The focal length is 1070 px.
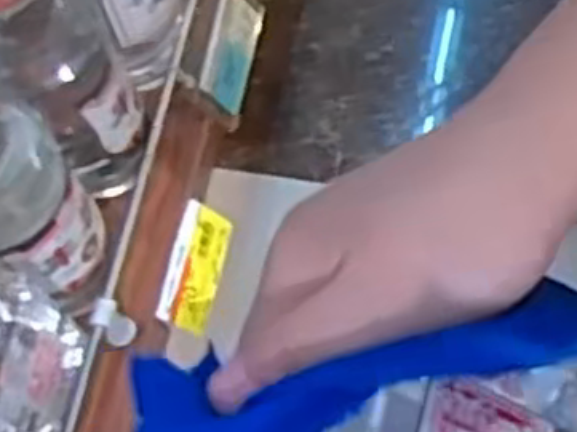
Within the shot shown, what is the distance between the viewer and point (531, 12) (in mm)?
900

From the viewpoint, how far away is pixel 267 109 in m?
0.898

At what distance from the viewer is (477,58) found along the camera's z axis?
2.917ft

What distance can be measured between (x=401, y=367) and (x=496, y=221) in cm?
4.8

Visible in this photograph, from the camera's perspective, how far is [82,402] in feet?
2.165

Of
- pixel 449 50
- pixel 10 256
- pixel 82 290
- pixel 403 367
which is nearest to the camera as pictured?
pixel 403 367

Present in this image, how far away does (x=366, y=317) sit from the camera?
0.277 meters

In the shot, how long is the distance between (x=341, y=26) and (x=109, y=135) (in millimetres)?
325

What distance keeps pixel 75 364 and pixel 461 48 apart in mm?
421

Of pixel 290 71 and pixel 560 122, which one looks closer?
pixel 560 122

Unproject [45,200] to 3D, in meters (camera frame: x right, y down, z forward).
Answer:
(-0.126, -0.008, 0.579)

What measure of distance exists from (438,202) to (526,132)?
3.1 cm

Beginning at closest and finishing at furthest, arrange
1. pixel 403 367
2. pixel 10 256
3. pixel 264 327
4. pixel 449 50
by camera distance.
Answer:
pixel 403 367, pixel 264 327, pixel 10 256, pixel 449 50

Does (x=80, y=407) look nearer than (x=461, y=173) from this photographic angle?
No

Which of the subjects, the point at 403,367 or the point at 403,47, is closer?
the point at 403,367

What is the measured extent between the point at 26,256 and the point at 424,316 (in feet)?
1.169

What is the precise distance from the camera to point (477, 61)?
0.889 meters

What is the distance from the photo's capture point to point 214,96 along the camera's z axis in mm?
736

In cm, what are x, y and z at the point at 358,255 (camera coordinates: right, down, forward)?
(1.9, 1.0, 28.8)

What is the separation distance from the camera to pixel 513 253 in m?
0.282

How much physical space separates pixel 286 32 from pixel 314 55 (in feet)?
0.101

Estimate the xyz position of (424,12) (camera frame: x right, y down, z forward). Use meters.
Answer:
(0.117, -0.176, 0.917)

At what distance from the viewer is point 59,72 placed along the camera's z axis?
663 millimetres
